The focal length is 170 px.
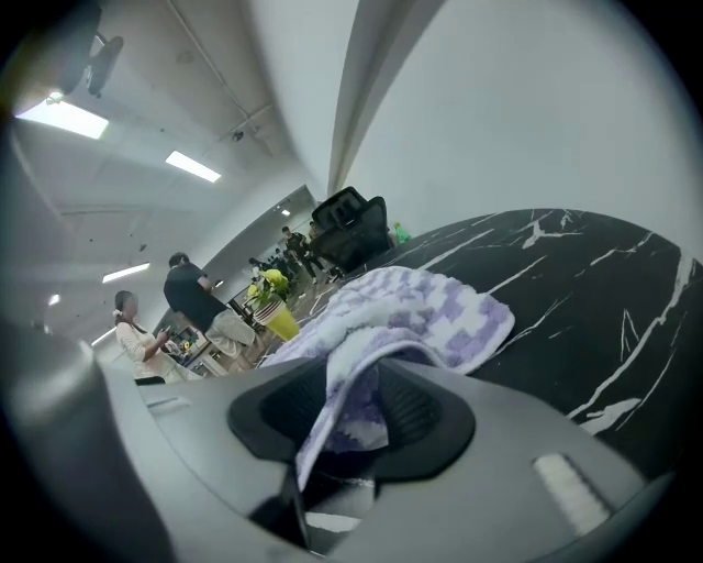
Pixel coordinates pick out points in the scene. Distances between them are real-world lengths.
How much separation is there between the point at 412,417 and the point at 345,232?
3.067 feet

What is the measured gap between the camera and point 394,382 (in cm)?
8.5

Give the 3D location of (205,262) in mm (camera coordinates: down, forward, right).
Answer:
(-349, 3261, -3694)

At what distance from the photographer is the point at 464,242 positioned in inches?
11.47

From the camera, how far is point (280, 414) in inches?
2.41

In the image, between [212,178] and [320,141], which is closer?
[320,141]

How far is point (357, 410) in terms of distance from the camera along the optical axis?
10.0 centimetres

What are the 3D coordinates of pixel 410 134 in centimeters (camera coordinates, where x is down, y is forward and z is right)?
(-70.3, 65.3, 27.0)

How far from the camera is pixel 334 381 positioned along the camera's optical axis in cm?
11.2

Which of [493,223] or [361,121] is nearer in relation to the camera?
[493,223]

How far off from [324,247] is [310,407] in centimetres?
94.1

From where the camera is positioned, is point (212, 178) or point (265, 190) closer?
point (212, 178)

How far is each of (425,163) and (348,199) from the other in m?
0.453

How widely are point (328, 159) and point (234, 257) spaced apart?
3.883 m

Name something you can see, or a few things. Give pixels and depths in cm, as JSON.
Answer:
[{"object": "towel", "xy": [416, 304], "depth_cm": 19.1}]

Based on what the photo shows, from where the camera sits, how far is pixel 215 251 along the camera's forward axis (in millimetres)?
3277

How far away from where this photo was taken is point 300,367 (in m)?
0.089

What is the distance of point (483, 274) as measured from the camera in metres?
0.195
